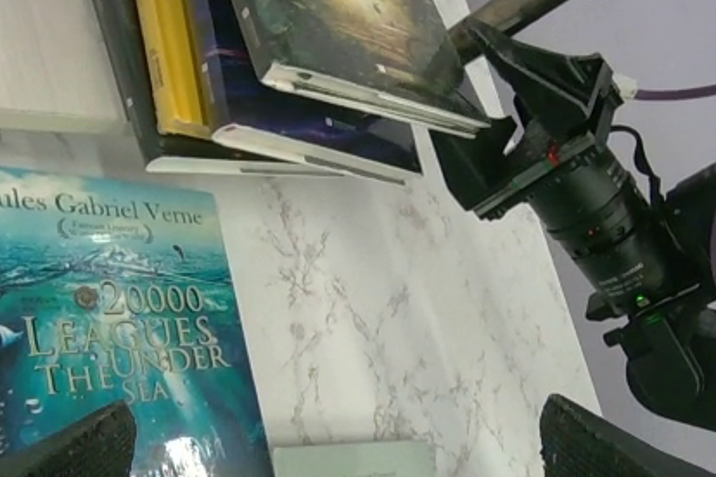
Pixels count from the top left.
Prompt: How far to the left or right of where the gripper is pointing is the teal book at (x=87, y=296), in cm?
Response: Close to 12.3 cm to the left.

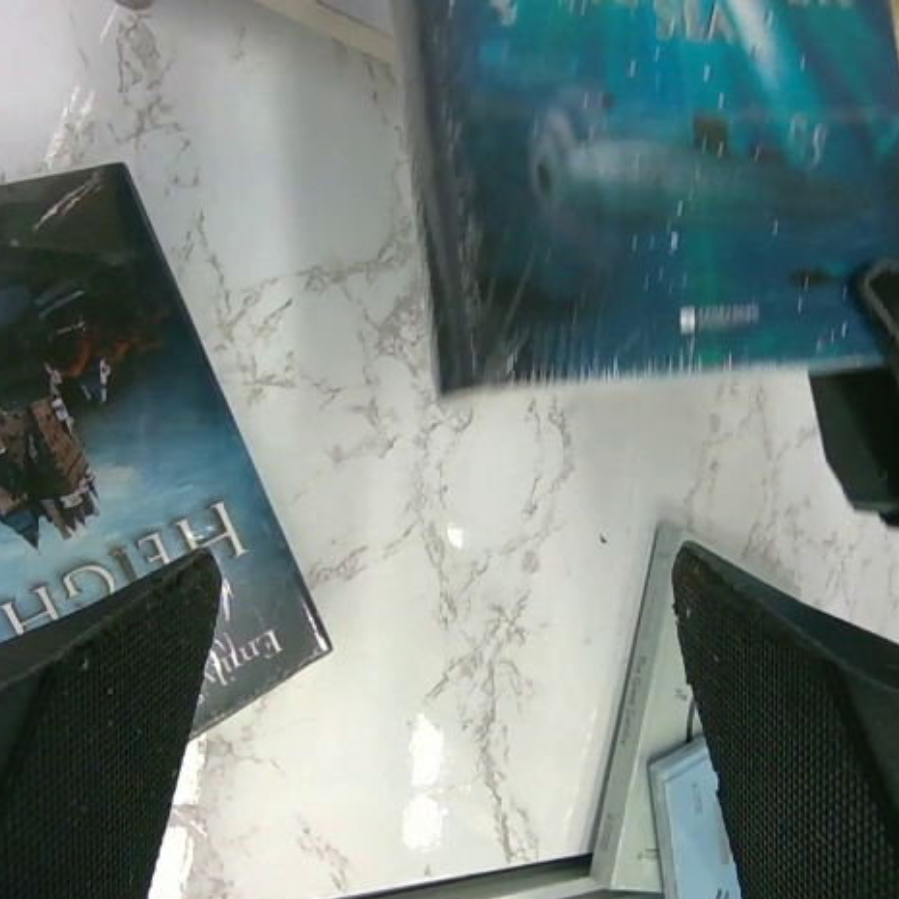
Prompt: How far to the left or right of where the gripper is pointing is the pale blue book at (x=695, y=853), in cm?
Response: Close to 15.0 cm to the right.

